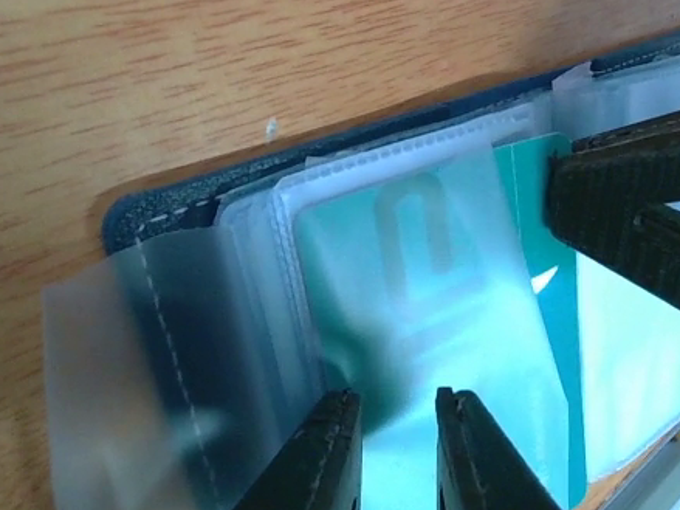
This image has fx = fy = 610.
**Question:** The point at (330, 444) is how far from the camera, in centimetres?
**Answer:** 7.8 centimetres

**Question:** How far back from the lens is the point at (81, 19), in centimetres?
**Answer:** 7.0 centimetres

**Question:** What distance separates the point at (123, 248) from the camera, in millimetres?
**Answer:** 79 millimetres

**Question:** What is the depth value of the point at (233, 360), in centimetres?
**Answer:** 8.9 centimetres

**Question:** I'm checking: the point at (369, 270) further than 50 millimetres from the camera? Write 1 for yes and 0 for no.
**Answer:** 1

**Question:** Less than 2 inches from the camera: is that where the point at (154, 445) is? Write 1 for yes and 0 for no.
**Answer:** 0

